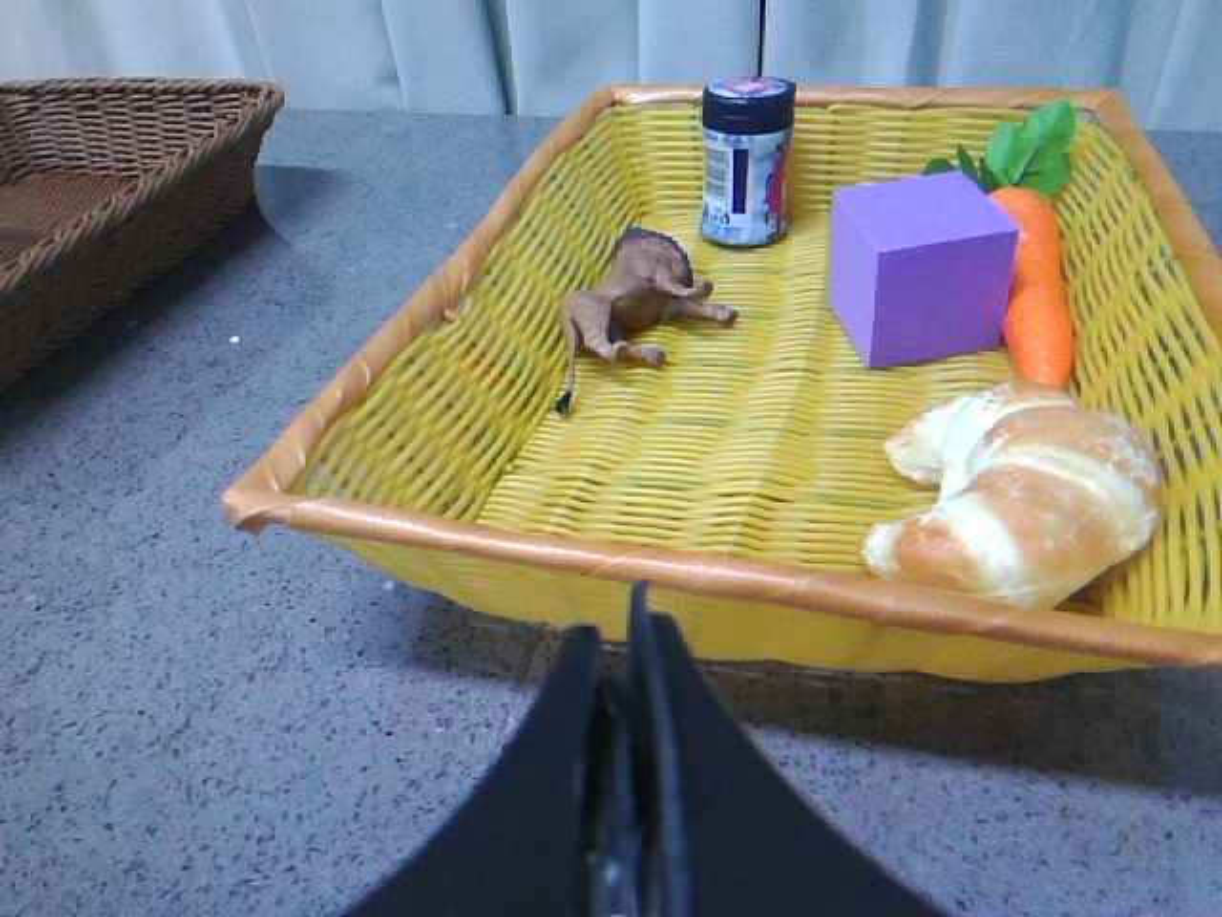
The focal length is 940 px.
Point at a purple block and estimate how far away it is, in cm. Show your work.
Position in the image: (923, 247)
Edges: (912, 178), (936, 358)
Size in pixels = √((936 - 912)² + (358 - 178)²) = 182 px
Real size ≈ 8.0 cm
Depth = focal length · real size / size in pixels = 940 · 8.0 / 182 = 41.3 cm
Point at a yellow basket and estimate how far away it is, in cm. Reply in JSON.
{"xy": [722, 476], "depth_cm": 36.0}
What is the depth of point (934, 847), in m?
0.254
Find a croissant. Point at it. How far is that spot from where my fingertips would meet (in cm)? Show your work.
Where the fingertips would meet: pixel (628, 694), depth ≈ 11.7 cm
Croissant: pixel (1051, 491), depth ≈ 27.2 cm
Forward = object depth - fingertip depth = 27.2 - 11.7 = 15.5 cm
Right of the fingertips ≈ 12.5 cm
Down from the fingertips ≈ -1.6 cm
Distance = √(forward² + right² + down²) = √(15.5² + 12.5² + (-1.6)²) = 20.0 cm
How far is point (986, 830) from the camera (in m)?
0.257
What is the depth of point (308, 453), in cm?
28.8
